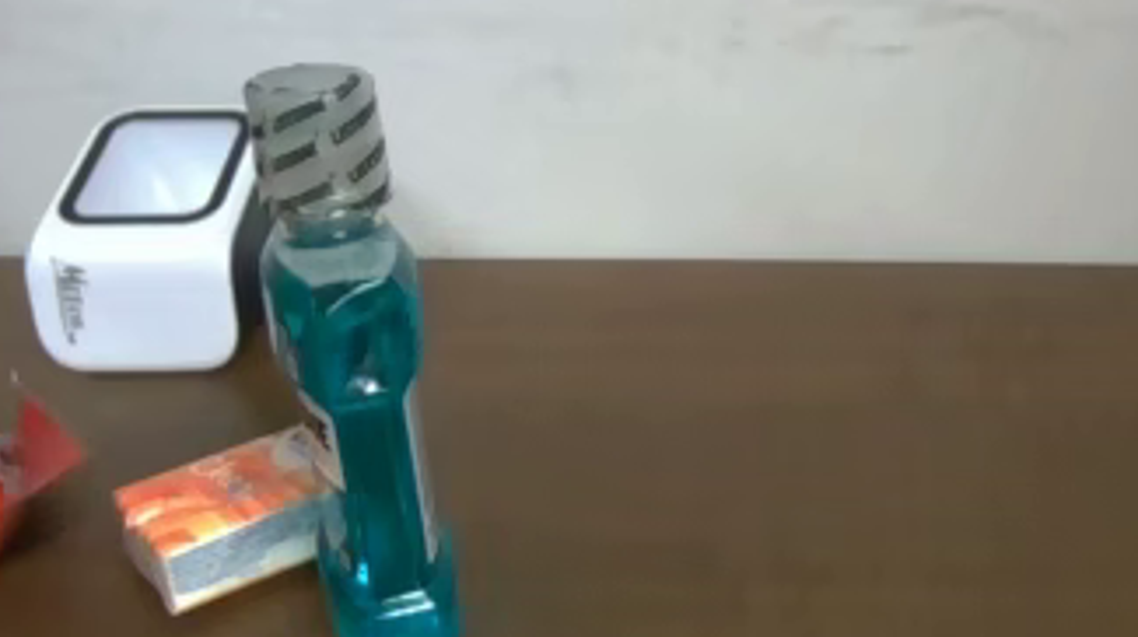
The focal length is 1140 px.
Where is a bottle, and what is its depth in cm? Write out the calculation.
Position in the image: (337, 267)
Opposite edges: (296, 382), (418, 366)
Apparent size = √((418 − 296)² + (382 − 366)²) = 123 px
Real size ≈ 3.0 cm
Depth = focal length × real size / apparent size = 1140 × 3.0 / 123 = 27.8 cm
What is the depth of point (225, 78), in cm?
59.2
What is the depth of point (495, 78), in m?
0.59
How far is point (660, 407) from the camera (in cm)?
48.9
